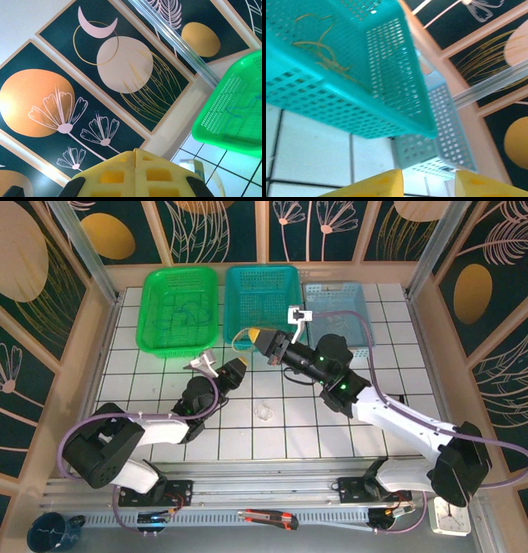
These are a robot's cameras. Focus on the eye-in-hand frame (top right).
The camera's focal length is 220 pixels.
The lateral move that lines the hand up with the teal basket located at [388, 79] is 70 millimetres left.
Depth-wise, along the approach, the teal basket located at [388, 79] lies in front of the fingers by 298 millimetres.
